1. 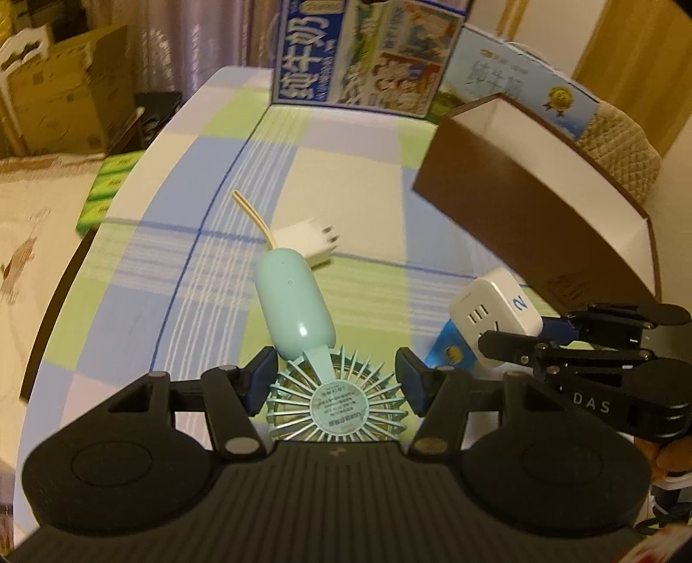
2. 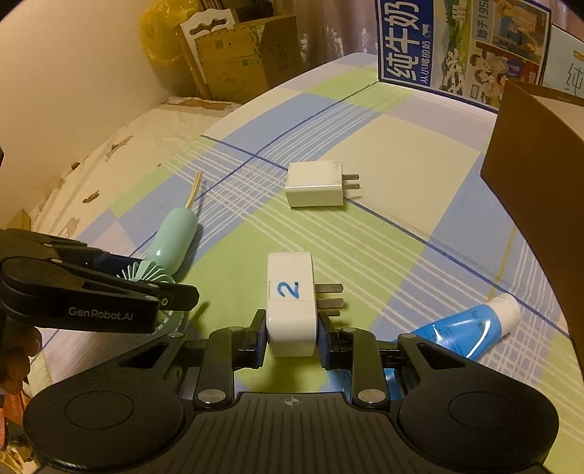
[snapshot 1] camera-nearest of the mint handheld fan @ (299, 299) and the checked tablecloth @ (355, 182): The mint handheld fan.
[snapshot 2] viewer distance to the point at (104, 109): 1083 millimeters.
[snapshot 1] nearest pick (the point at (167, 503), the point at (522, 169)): The point at (167, 503).
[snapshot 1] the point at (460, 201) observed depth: 358 millimeters.
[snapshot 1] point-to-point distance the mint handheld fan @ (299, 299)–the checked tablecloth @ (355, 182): 272 millimeters.
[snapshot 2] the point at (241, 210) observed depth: 259 millimeters.
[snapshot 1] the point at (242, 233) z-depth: 316 millimeters.
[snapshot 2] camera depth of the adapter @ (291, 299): 125 millimeters.
